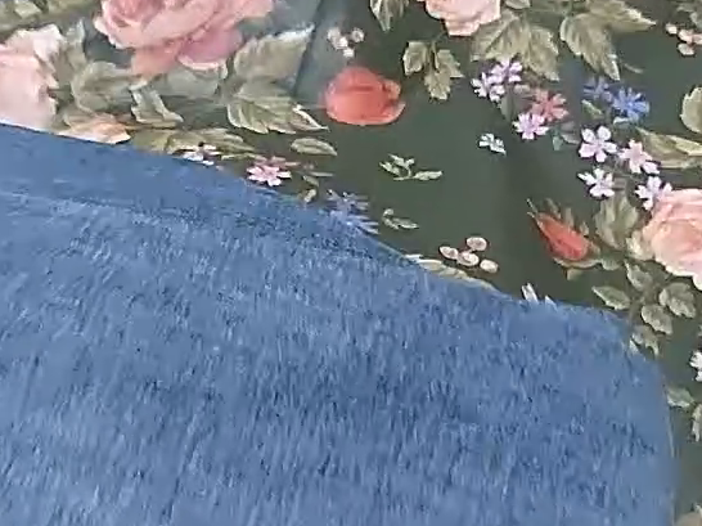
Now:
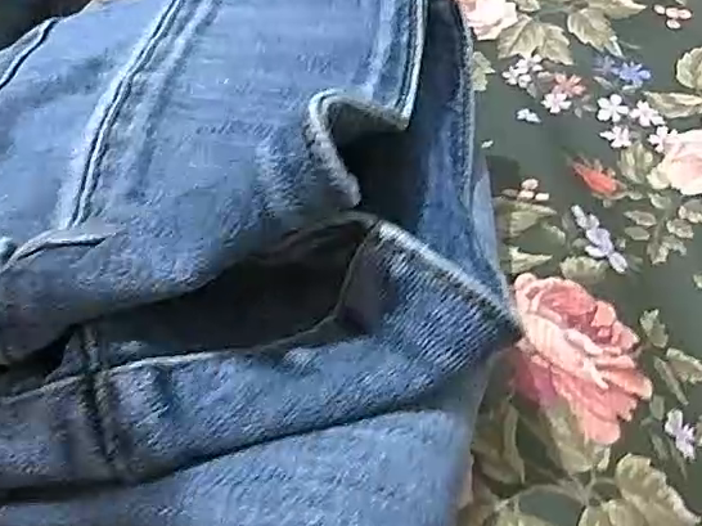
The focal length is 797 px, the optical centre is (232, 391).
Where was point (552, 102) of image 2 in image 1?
[526, 125]
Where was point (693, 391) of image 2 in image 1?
out of view
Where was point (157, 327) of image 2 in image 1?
moved
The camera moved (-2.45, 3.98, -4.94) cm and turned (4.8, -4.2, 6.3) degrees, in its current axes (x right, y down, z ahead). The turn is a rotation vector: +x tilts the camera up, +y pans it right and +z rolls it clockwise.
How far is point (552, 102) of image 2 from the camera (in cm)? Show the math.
Match in image 1: (526, 125)
Lens distortion: too large to triangulate
Depth ≈ 30.6 cm
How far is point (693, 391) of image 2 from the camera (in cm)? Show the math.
Match in image 1: out of view, so can't triangulate
Depth ≈ 20.6 cm
